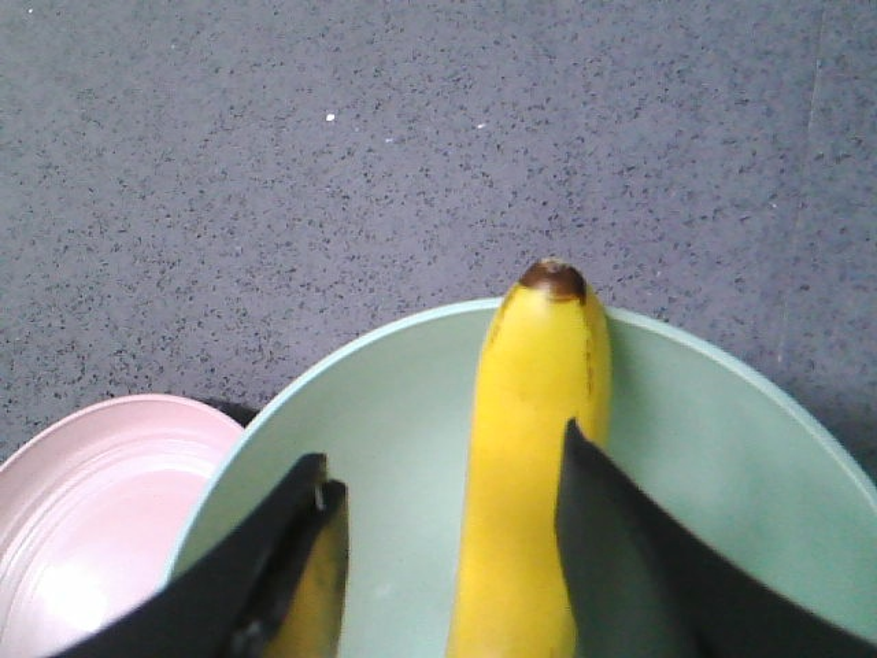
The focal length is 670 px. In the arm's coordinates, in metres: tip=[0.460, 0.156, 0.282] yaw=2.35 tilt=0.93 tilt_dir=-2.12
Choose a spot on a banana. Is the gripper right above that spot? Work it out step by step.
Banana: at (536, 440)
Spot straight below the gripper: (587, 613)
Gap right in the image ~ 0.005 m, ignoring height (the point only appears left of the landing spot because of the viewpoint)
Gap up in the image ~ 0.030 m
Image right, in the arm's axes = (cos(yaw), sin(yaw)) = (cos(2.35), sin(2.35)) = (-0.703, 0.711)
Image up, in the arm's axes = (-sin(yaw), cos(yaw)) = (-0.711, -0.703)
Move = gap right * image right + gap up * image up = 0.005 * (-0.703, 0.711) + 0.030 * (-0.711, -0.703) = (-0.025, -0.018) m
Goal = tip + move = (0.460, 0.156) + (-0.025, -0.018) = (0.435, 0.138) m
Distance to move = sqrt((-0.025)**2 + (-0.018)**2) = 0.031 m
Lined up (within 0.02 m)? 0.031 >= 0.02, so no
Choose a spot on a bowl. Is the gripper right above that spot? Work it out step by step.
Bowl: at (711, 410)
Spot straight below the gripper: (587, 613)
Gap right in the image ~ 0.051 m
Gap up in the image ~ 0.041 m
Image right, in the arm's axes = (cos(yaw), sin(yaw)) = (cos(2.35), sin(2.35)) = (-0.703, 0.711)
Image up, in the arm's axes = (-sin(yaw), cos(yaw)) = (-0.711, -0.703)
Move = gap right * image right + gap up * image up = 0.051 * (-0.703, 0.711) + 0.041 * (-0.711, -0.703) = (-0.065, 0.007) m
Goal = tip + move = (0.460, 0.156) + (-0.065, 0.007) = (0.395, 0.163) m
Distance to move = sqrt((-0.065)**2 + 0.007**2) = 0.065 m
Lined up (within 0.02 m)? 0.065 >= 0.02, so no
